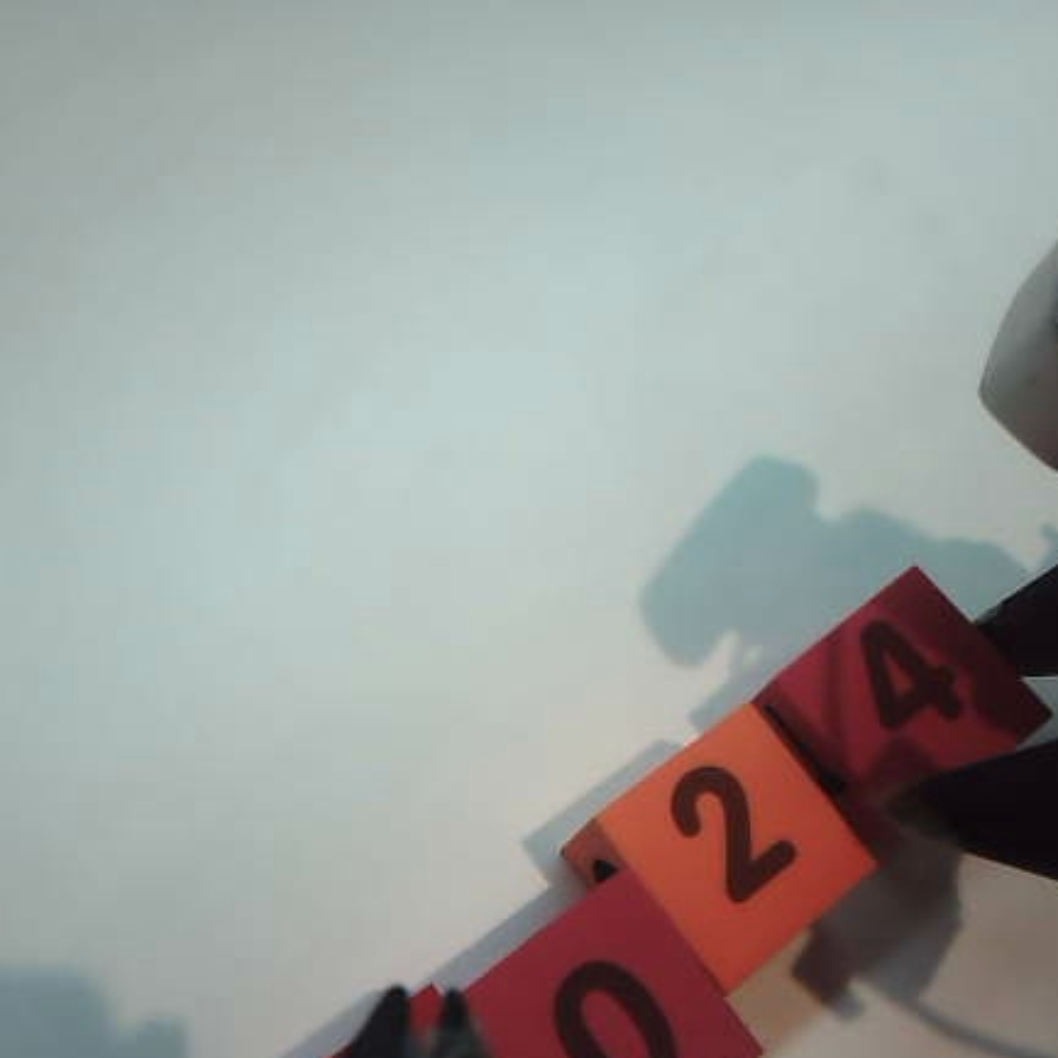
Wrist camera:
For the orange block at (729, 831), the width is 0.050 m.
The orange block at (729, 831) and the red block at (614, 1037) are 0.054 m apart.
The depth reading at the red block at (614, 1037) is 0.245 m.
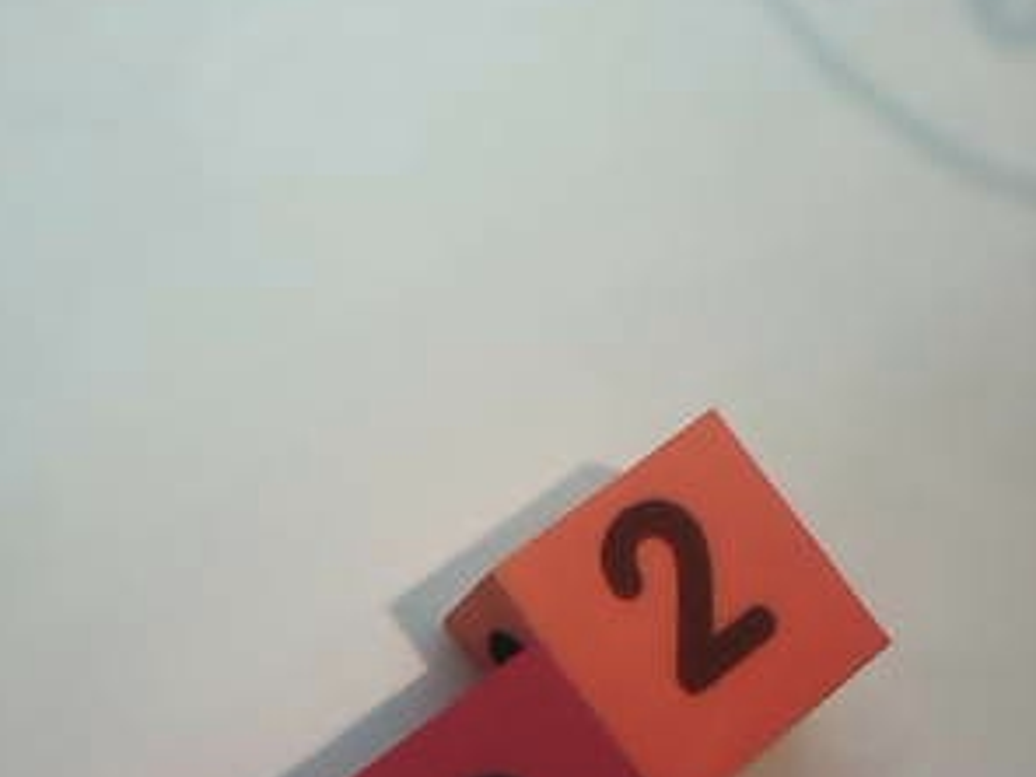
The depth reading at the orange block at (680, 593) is 0.268 m.
